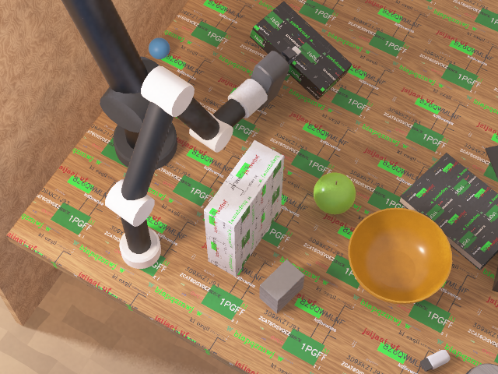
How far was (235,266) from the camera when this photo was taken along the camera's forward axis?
1.672 m

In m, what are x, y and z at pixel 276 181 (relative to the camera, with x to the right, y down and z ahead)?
(0.047, -0.010, 1.637)

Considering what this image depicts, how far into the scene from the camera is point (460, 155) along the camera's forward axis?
6.021 feet

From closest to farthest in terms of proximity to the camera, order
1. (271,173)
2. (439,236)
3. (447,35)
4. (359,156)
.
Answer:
(271,173) < (439,236) < (359,156) < (447,35)

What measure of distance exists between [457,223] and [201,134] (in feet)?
1.609

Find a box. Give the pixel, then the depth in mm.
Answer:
(244, 208), 1552 mm

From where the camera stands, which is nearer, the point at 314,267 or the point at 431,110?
the point at 314,267

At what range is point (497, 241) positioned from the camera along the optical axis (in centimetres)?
172.4

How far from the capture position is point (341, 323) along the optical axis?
5.492ft

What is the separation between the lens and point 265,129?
186.2cm

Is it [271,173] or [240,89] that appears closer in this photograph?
[271,173]

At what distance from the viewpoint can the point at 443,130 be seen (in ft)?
6.107

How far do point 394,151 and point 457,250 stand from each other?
9.05 inches

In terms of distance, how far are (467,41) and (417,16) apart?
0.380 ft

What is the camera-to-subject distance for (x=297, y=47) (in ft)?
5.952

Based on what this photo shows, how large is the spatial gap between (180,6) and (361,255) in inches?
34.20

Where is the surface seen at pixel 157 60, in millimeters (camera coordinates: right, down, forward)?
(-185, -256, 1940)

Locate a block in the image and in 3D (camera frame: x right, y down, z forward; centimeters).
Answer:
(282, 286), at (5.7, 17.0, 164.2)

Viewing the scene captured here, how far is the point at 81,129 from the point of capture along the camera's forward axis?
2101mm
